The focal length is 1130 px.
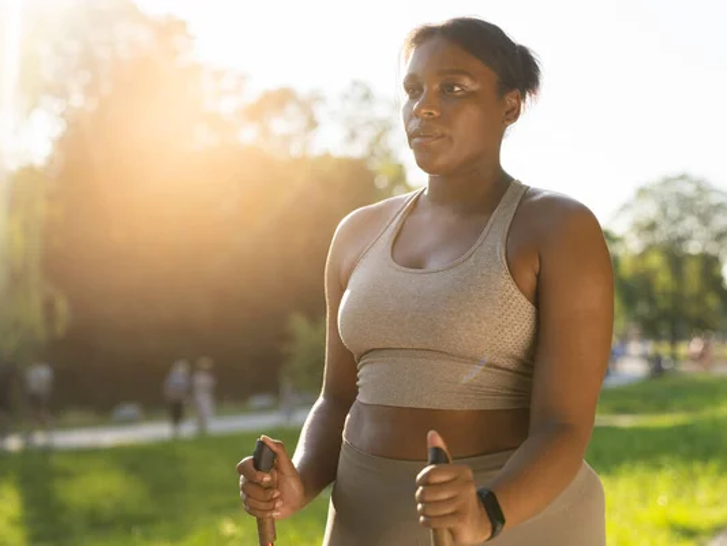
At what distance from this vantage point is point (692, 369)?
57546mm

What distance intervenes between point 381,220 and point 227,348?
33879mm

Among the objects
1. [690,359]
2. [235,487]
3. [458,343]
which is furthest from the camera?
[690,359]

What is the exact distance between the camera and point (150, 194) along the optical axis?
1340 inches

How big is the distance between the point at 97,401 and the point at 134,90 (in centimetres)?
949

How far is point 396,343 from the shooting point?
2.09m

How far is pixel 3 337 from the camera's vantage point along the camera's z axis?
1951cm

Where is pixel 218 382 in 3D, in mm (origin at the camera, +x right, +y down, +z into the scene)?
(-4615, 3505, 36094)

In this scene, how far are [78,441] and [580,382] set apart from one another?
23.0m

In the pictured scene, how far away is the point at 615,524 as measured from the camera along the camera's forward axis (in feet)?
27.4

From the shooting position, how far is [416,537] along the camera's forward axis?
208 centimetres

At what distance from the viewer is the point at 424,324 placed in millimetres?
2042

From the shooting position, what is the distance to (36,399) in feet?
79.7

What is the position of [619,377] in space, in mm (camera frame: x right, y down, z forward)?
(11641, 4737, 51205)

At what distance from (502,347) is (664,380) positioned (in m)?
43.5

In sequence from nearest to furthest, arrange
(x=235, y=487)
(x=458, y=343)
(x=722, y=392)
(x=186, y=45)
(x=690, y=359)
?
(x=458, y=343) → (x=235, y=487) → (x=722, y=392) → (x=186, y=45) → (x=690, y=359)

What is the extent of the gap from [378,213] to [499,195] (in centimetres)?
31

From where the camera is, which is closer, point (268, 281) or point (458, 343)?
point (458, 343)

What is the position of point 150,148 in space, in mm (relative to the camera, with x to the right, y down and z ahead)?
(-6475, -3798, 34419)

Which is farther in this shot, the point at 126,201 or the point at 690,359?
the point at 690,359

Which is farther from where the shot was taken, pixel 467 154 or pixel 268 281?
pixel 268 281

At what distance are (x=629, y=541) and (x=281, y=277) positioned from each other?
92.9 ft

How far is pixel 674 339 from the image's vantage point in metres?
63.6
